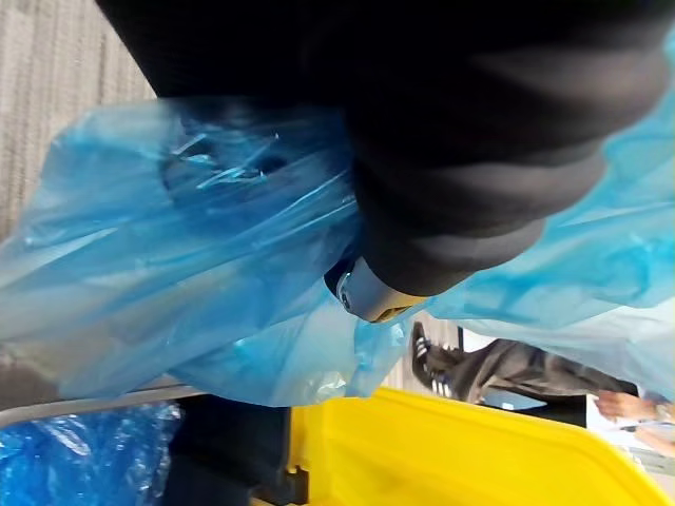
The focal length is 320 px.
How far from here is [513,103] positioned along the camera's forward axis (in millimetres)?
51

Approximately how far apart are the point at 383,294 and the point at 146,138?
8.3cm

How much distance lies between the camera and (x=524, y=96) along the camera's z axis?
4.9cm

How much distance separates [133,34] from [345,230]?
0.220 feet

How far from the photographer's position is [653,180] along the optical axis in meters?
0.132

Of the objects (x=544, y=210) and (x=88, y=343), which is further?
(x=88, y=343)

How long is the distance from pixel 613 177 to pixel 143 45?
0.150m

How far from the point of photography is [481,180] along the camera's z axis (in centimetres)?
6.3

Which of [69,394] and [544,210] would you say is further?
[69,394]

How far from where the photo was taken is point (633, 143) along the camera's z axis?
107 mm

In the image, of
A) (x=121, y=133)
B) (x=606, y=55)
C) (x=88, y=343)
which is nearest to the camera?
(x=606, y=55)

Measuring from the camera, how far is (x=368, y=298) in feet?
0.317

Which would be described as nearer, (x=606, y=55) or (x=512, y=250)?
(x=606, y=55)

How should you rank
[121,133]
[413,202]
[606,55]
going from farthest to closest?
[121,133], [413,202], [606,55]

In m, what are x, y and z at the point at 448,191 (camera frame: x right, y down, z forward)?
(0.024, -0.017, 0.075)

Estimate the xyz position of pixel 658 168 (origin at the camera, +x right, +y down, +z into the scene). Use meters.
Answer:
(0.138, -0.042, 0.140)

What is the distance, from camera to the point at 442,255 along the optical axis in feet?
0.235

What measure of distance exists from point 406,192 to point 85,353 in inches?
5.78

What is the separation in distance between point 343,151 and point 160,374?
0.405ft

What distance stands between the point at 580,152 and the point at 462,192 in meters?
0.019

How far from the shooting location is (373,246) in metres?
0.083

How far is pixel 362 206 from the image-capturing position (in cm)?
7.8

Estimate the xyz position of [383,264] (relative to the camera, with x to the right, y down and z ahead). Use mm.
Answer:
(10, 0, 85)
